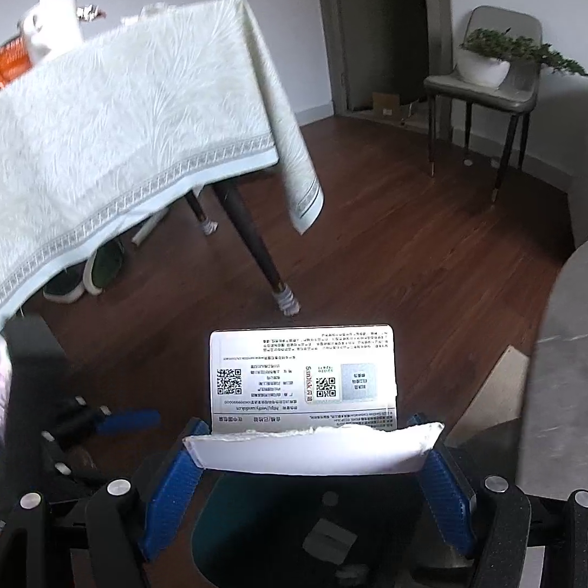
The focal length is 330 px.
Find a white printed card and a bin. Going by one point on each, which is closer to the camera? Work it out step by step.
White printed card: at (302, 382), depth: about 11.5 cm
Bin: at (232, 512), depth: about 37.8 cm
Depths: 11.5 < 37.8
Closer: white printed card
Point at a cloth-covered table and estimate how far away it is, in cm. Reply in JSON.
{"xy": [64, 155], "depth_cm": 28.6}
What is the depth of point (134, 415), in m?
0.24
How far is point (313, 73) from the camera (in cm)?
165.8
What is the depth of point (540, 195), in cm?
110.7
